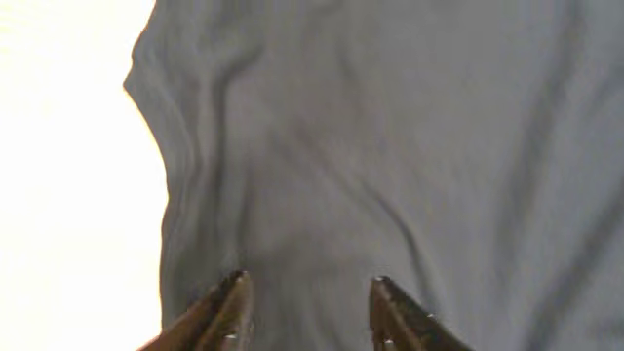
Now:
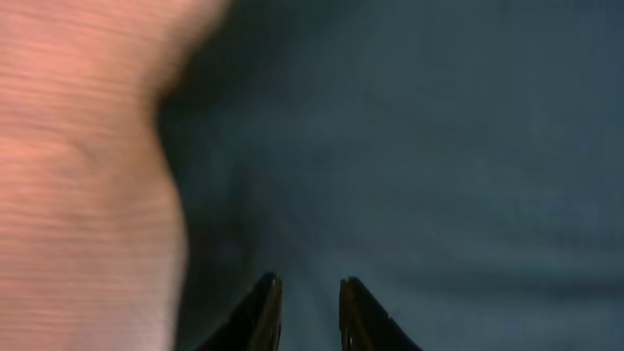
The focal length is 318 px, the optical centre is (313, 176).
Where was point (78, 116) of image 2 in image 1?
out of view
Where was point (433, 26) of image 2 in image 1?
out of view
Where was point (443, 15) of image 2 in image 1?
out of view
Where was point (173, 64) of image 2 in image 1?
out of view
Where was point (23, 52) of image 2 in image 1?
out of view
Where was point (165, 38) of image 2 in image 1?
out of view
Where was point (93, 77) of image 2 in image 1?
out of view
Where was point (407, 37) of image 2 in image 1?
out of view
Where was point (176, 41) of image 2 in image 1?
out of view
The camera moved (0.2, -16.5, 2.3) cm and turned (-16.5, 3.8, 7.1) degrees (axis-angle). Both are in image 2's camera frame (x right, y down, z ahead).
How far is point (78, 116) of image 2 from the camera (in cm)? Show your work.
Same point in image 1: out of view, so can't triangulate
Depth: about 15.4 cm
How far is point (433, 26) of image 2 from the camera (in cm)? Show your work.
Same point in image 1: out of view, so can't triangulate
Depth: about 17.5 cm
